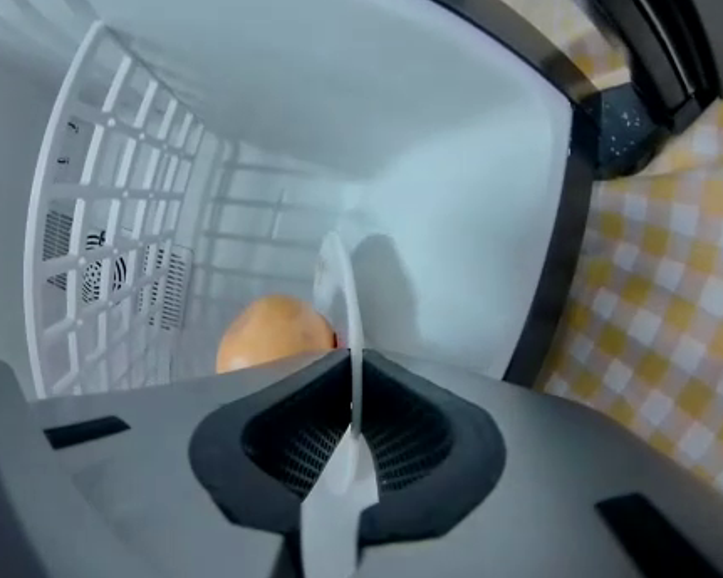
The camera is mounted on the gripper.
Find the real distance, not the image one, between the surface at (480, 114) and the food at (274, 332). Use millimeters.
Answer:
129 mm
How far would I have to move to get from the surface at (574, 129) to the surface at (272, 282) in a straight line? Use millimeters.
Answer:
260 mm
For this image, is the food at (274, 332) less than 50 mm away from the camera?
Answer:
no
closer to camera: the surface at (339, 148) or the surface at (472, 272)?
Answer:
the surface at (472, 272)
Determine whether the surface at (185, 133) or the surface at (480, 114) is closer to the camera.
Answer:
the surface at (480, 114)
